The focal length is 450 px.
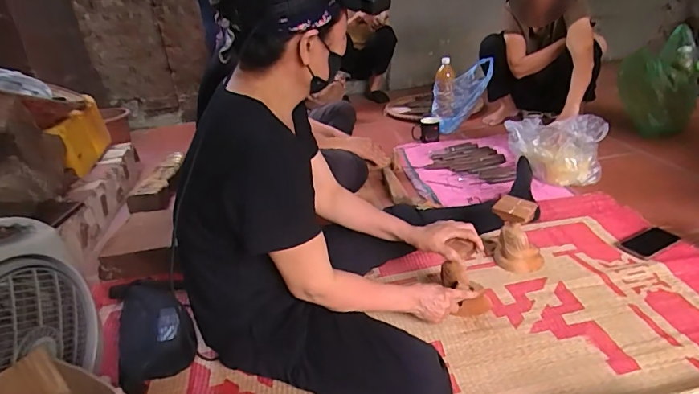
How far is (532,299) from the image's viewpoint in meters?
1.01

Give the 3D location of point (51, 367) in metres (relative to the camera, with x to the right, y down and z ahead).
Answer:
(-0.436, 0.249, 0.659)

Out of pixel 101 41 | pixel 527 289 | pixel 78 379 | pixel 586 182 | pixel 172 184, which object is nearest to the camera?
pixel 78 379

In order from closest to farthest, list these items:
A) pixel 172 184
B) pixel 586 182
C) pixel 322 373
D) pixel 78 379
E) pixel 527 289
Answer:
1. pixel 78 379
2. pixel 322 373
3. pixel 527 289
4. pixel 586 182
5. pixel 172 184

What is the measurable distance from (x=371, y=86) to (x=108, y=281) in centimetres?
198.4

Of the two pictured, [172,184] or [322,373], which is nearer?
[322,373]

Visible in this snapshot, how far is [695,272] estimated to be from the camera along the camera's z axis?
1.04 metres

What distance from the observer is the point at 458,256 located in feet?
3.00

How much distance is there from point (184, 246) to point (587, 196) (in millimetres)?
1196

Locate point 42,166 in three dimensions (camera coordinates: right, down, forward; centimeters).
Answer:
(-88.4, -8.9, 129.4)

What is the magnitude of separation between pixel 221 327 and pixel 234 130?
35.8 centimetres

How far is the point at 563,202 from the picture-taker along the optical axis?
4.486 ft

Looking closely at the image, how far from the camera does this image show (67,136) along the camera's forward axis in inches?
58.12

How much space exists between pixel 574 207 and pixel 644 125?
73.4cm

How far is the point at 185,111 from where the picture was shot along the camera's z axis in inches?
96.35

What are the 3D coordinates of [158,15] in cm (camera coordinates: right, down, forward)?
(-93.0, -88.3, 219.4)

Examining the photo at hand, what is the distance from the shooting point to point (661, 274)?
1.04 m

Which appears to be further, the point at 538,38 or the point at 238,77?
the point at 538,38

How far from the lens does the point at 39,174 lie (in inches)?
50.35

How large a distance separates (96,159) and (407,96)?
165.2 cm

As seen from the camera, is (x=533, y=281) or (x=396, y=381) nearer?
(x=396, y=381)

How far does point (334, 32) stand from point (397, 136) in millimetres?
1369

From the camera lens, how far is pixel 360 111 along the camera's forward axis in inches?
96.49
